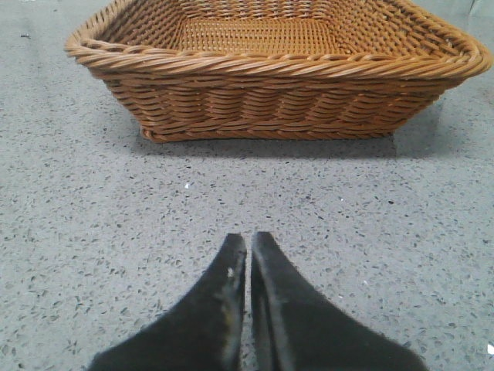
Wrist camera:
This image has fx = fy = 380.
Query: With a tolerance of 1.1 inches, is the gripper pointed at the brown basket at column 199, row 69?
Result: nope
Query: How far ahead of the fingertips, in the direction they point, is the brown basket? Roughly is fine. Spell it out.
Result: four inches
